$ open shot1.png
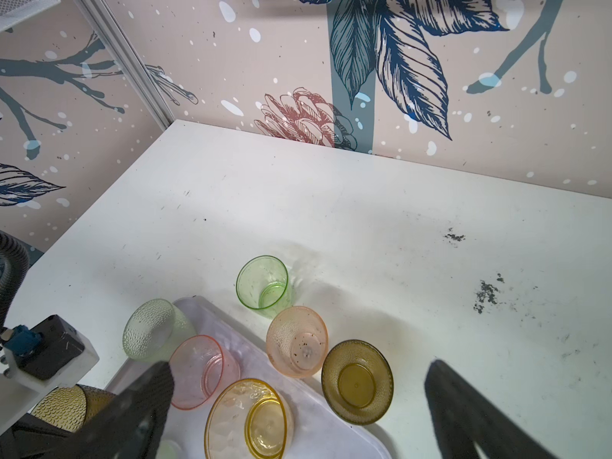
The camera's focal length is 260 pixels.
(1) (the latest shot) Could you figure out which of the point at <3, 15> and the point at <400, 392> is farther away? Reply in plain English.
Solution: The point at <3, 15>.
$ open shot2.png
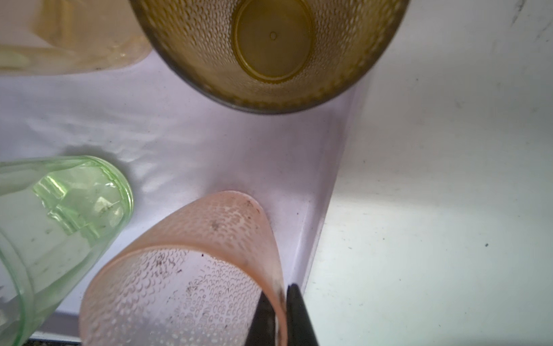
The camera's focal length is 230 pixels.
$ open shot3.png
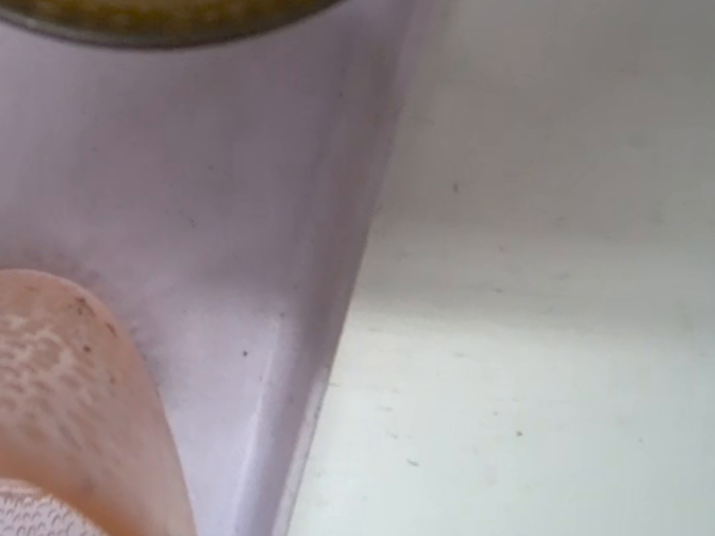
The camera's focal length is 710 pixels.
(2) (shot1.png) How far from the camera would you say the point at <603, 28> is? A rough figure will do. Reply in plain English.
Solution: About 301 millimeters from the camera.
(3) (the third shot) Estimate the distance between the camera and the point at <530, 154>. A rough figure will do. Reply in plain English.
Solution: Roughly 158 millimeters from the viewpoint.
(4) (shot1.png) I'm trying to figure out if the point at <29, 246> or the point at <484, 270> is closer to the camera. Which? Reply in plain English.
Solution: The point at <484, 270> is the nearer one.
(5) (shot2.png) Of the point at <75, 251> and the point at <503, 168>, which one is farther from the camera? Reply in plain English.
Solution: Farther: the point at <503, 168>
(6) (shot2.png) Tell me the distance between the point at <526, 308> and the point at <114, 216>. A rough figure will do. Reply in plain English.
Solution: I'd say 309 millimeters.
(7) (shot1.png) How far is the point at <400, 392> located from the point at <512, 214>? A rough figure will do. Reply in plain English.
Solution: 318 millimeters or so.
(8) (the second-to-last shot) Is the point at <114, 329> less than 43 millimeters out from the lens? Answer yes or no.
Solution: No
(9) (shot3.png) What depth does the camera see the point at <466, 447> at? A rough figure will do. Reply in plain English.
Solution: It's about 178 millimeters away.
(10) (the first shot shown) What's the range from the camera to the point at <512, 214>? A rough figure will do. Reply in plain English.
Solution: I'd estimate 424 millimeters.
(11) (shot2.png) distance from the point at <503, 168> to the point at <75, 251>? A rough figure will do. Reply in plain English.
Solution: Just about 252 millimeters.
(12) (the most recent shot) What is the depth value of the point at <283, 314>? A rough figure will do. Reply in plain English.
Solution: It's about 153 millimeters away.
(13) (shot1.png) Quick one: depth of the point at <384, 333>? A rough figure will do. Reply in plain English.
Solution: Depth: 364 millimeters.
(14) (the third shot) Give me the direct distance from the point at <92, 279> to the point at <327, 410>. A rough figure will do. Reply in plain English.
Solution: About 60 millimeters, straight-line.
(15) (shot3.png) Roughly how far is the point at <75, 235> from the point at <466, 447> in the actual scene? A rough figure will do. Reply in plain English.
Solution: 99 millimeters
